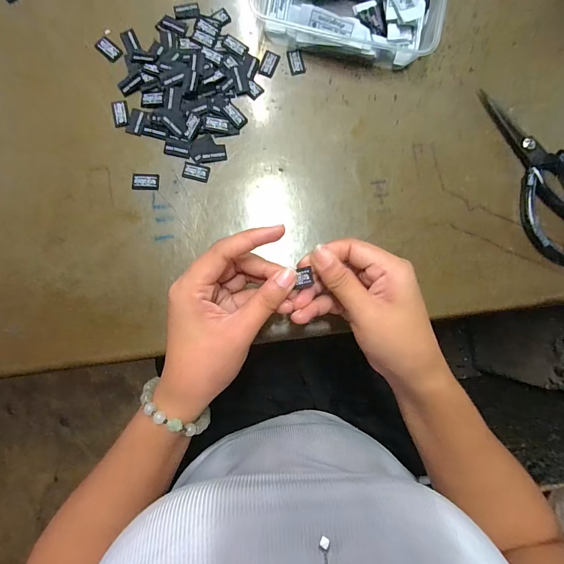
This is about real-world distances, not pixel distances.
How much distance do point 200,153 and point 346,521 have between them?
0.308m

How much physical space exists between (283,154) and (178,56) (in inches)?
5.40

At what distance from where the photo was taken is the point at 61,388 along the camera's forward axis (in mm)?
1053

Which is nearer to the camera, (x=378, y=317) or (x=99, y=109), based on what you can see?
(x=378, y=317)

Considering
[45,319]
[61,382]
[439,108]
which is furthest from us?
[61,382]

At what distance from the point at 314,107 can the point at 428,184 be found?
133 mm

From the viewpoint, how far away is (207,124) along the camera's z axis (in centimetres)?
31.6

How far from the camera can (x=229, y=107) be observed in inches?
12.55

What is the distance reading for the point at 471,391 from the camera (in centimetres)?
77.4

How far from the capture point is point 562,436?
52.8 cm

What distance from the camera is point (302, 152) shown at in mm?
322

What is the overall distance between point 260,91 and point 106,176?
6.57 inches

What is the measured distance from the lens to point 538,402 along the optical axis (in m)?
0.684

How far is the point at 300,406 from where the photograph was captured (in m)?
0.407

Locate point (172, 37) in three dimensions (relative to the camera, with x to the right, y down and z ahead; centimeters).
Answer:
(-10.6, -23.6, 32.5)

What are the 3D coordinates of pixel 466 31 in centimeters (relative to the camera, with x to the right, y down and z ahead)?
(18.7, -25.4, 34.1)

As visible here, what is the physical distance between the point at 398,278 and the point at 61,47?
380mm

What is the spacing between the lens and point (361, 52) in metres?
0.317

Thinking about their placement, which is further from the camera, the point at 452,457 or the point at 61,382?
the point at 61,382

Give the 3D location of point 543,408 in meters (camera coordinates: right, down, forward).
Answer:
(0.503, 0.243, 0.649)

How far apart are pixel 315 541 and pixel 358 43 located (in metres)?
0.388

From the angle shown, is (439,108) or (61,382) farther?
(61,382)

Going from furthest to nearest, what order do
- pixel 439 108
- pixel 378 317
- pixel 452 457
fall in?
1. pixel 439 108
2. pixel 452 457
3. pixel 378 317
